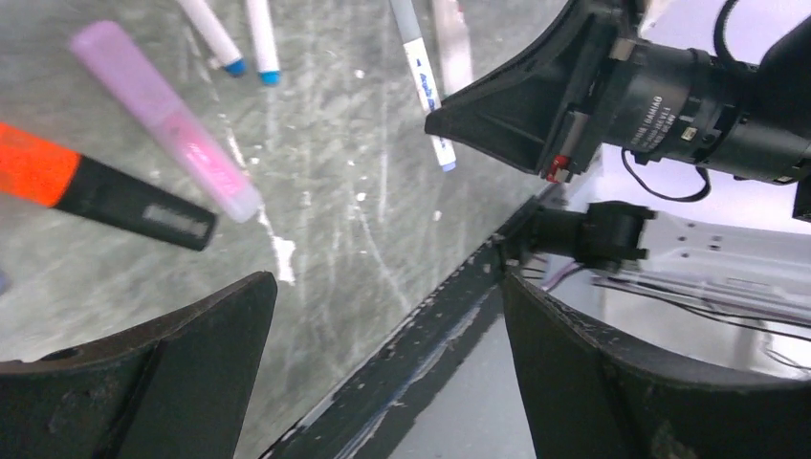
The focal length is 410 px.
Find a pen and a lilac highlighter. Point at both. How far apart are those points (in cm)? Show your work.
Pen: at (52, 176), depth ≈ 17.6 cm
Lilac highlighter: at (102, 45), depth ≈ 18.2 cm
Difference in the image plane ≈ 6.2 cm
Depth difference = 18.2 − 17.6 = 0.6 cm
Distance = √(difference in the image plane² + depth difference²) = √(6.2² + 0.6²) = 6.2 cm
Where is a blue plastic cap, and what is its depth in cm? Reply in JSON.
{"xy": [237, 67], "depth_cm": 23.8}
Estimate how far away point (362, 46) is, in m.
0.316
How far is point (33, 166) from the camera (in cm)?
17.2
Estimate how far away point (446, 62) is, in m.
0.388
